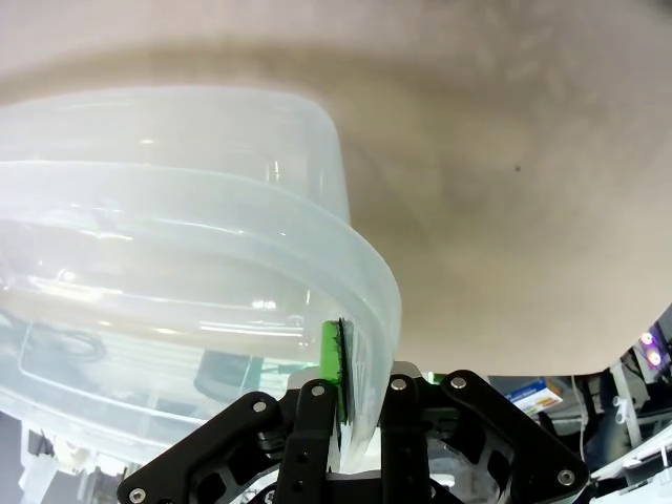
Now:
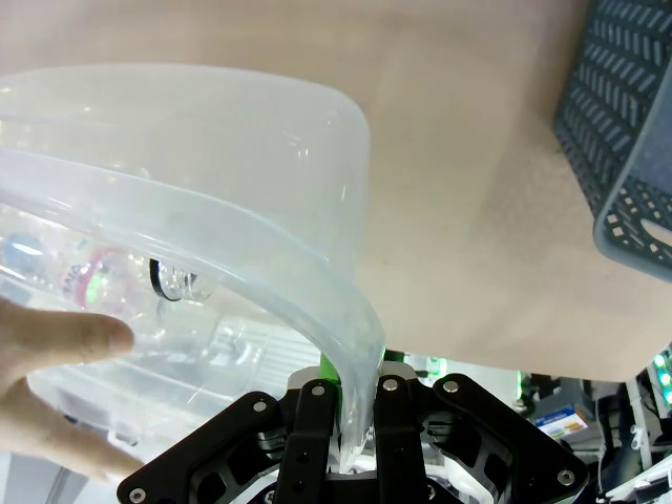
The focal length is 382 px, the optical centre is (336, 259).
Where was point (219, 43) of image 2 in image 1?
out of view
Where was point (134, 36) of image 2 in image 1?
out of view
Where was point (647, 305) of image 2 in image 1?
[629, 233]
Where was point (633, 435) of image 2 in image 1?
[617, 407]
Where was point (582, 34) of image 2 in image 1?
out of view
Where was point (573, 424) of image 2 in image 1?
[546, 400]
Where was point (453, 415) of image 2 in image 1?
on the gripper
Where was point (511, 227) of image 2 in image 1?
[213, 62]
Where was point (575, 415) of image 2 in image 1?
[547, 389]
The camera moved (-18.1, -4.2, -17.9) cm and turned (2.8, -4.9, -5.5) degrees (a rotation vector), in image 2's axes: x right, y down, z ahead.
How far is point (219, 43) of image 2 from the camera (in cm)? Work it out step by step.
In image 1: out of view, so can't triangulate
Depth ≈ 24.7 cm
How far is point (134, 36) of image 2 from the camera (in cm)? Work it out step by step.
In image 1: out of view, so can't triangulate
Depth ≈ 24.8 cm
